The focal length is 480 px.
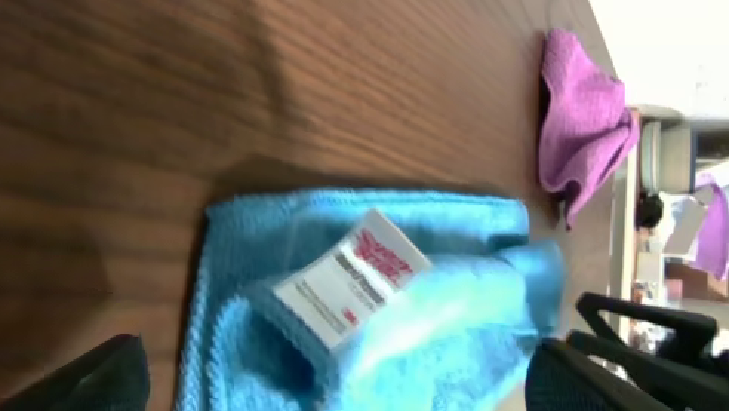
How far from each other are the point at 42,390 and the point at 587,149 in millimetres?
479

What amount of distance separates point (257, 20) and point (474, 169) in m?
0.191

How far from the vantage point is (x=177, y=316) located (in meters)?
0.123

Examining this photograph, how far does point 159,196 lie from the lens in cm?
11.6

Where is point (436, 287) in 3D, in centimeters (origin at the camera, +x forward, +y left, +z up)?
(18.6, -2.7, -3.1)

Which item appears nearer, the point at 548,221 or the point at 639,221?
the point at 548,221

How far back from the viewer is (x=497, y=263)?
0.261m

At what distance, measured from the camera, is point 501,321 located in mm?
275

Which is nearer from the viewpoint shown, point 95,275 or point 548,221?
point 95,275

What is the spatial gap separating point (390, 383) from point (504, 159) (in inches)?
8.08

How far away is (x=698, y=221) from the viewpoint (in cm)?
123.8

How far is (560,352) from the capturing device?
8.7 cm

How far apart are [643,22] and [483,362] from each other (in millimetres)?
638

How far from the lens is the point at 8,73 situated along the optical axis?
86mm

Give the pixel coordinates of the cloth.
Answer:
[359, 353]

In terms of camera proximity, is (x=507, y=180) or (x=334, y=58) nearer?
(x=334, y=58)

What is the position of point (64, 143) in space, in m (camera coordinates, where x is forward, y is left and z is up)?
(0.096, 0.063, 0.013)

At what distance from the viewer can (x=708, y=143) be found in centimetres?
146.4
